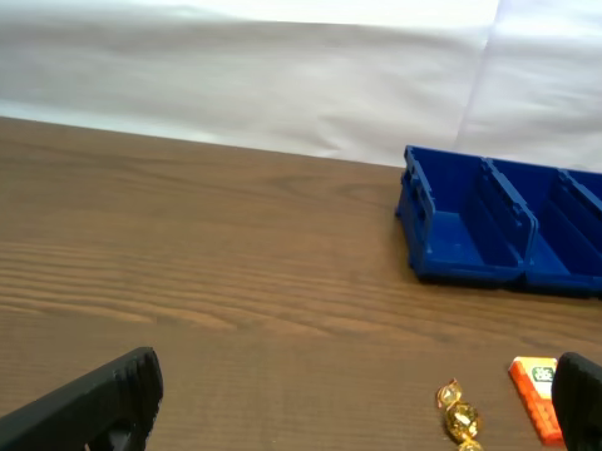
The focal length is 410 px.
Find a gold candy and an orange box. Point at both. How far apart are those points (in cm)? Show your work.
Gold candy: pixel (462, 417), depth ≈ 26.8 cm
Orange box: pixel (531, 370), depth ≈ 30.9 cm
Gap across the image ≈ 6.6 cm
Depth gap = 30.9 − 26.8 = 4.1 cm
Total distance = √(gap across the image² + depth gap²) = √(6.6² + 4.1²) = 7.8 cm
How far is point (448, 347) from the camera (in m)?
0.332
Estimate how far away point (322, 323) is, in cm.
33.4
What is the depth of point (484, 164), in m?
0.460
